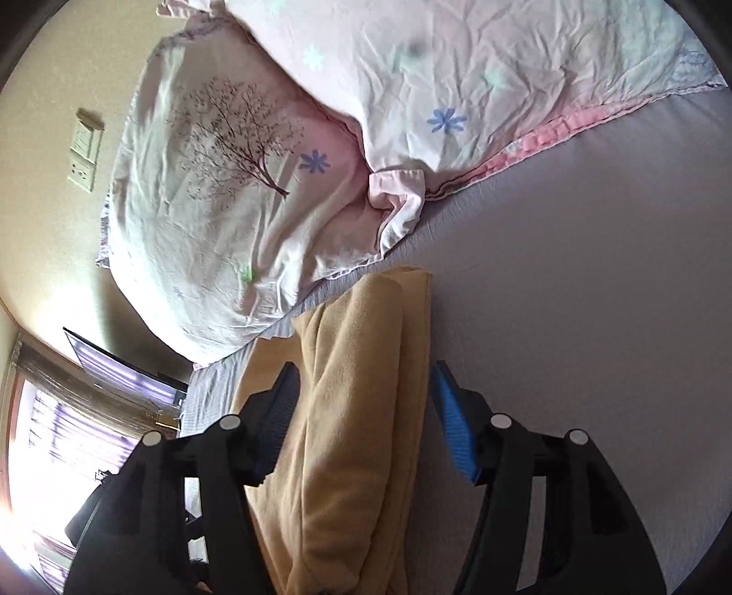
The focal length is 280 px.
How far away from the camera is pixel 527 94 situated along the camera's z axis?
0.124 meters

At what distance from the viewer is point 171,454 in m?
0.061

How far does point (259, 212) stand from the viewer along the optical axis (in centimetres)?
23.9

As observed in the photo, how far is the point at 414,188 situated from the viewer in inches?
8.13

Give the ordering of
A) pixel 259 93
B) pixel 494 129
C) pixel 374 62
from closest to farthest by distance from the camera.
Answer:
pixel 374 62, pixel 494 129, pixel 259 93

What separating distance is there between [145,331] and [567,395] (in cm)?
102.7

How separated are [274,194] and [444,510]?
0.875 feet

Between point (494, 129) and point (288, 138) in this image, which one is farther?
point (288, 138)

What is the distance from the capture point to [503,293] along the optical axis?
155 millimetres

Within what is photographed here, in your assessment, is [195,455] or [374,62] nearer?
[195,455]

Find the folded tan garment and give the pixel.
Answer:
(357, 412)

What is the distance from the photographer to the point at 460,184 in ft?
0.713

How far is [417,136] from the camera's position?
173mm

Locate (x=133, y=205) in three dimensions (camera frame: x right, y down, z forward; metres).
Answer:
(-0.262, -0.105, 0.225)

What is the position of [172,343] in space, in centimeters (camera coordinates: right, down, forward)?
(-35.2, 8.3, 42.3)

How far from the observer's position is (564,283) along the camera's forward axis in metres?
0.128

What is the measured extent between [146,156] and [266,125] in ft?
0.447

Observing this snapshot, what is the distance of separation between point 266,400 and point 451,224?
18.6cm
